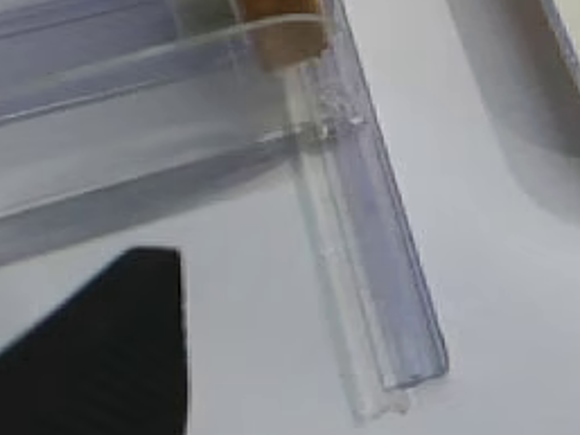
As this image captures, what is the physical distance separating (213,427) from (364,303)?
0.047m

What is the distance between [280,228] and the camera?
302mm

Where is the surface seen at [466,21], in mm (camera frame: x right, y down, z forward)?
(52, -58, 321)

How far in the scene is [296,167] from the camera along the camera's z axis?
30.8cm

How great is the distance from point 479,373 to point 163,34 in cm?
13.7

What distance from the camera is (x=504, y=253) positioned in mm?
290

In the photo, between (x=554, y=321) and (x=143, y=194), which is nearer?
(x=554, y=321)

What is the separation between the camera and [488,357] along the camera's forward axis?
280 mm

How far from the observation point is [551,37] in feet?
1.034

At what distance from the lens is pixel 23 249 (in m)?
0.309

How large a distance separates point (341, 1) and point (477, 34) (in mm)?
42

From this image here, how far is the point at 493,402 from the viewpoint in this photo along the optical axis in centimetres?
27.5

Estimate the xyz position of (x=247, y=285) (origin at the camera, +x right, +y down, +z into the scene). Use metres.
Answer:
(-0.011, 0.017, 0.296)

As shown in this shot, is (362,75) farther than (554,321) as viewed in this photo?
Yes

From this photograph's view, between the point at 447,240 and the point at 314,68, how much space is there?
0.214ft

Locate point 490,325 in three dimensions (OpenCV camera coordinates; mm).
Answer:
(51, 28, 283)

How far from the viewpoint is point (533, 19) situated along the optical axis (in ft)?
1.045

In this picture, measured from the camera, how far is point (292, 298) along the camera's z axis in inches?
11.53

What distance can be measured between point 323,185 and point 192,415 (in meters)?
0.068

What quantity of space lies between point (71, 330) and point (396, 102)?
0.221 meters
